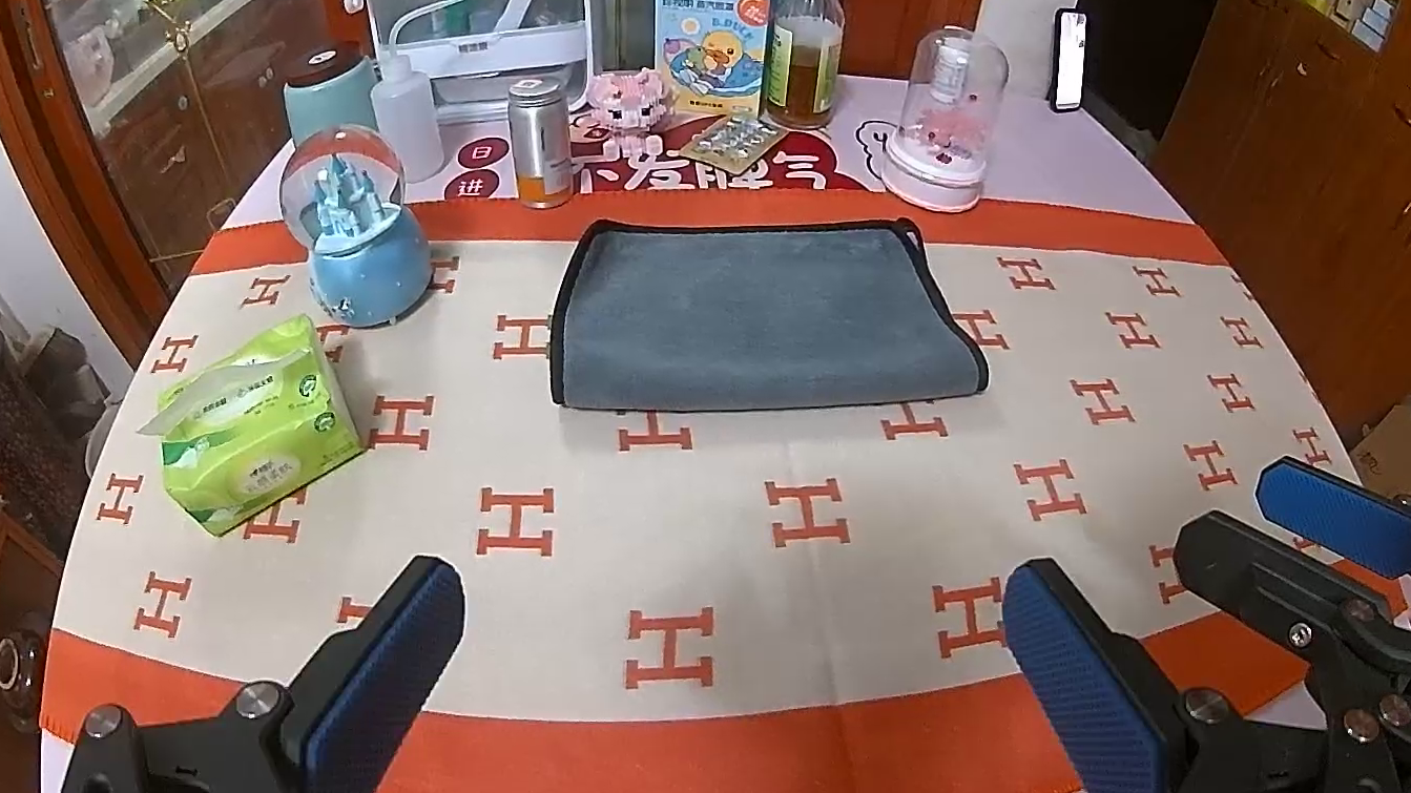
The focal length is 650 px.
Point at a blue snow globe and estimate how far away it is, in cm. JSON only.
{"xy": [341, 183], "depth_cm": 38.7}
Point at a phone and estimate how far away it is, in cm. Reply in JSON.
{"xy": [1072, 22], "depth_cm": 72.8}
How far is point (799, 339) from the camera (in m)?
0.454
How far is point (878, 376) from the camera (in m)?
0.426
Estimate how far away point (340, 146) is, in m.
0.377
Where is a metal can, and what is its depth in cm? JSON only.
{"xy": [540, 136], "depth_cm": 50.5}
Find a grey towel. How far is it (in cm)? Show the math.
Position in the image: (821, 316)
Edge pixels: (553, 315), (950, 315)
Size in the image = 950 - 553 = 397 px
Actual size: about 29.6 cm
Distance from the camera = focal length * actual size / size in the image = 650 * 29.6 / 397 = 48.5 cm
